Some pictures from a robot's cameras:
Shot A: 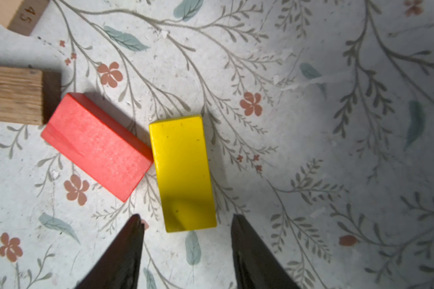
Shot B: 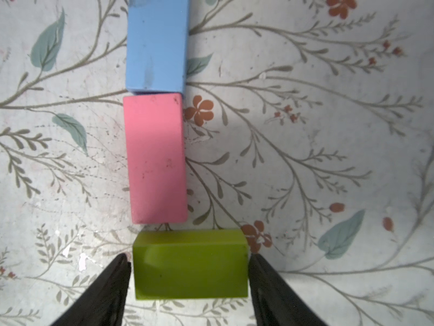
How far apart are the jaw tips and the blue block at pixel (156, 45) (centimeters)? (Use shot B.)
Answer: 10.3 cm
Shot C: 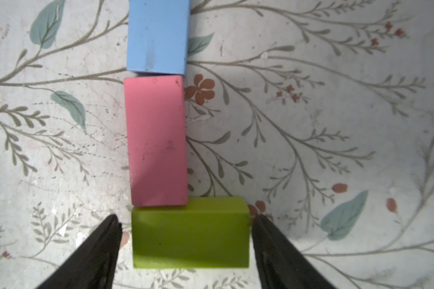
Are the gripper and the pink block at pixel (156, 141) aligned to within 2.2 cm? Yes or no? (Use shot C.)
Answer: no
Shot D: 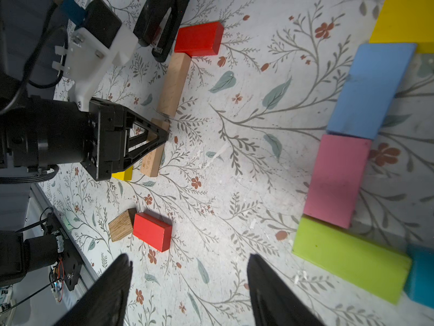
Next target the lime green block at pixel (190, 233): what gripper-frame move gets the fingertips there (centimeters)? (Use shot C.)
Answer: right: 0.0 cm / down: 0.5 cm / back: 0.0 cm
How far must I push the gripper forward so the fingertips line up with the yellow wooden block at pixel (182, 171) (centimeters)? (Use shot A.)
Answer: 2.0 cm
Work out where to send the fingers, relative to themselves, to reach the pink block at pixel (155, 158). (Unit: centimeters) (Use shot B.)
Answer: left: 1.9 cm / up: 4.8 cm / forward: 1.9 cm
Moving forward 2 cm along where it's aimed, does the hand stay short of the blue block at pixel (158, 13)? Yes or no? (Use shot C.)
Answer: yes
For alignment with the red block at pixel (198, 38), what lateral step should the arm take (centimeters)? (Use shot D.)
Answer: right: 0.8 cm
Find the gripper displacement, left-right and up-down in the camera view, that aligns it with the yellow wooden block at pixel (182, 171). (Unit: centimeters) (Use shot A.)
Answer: left: 0.4 cm / up: 1.5 cm
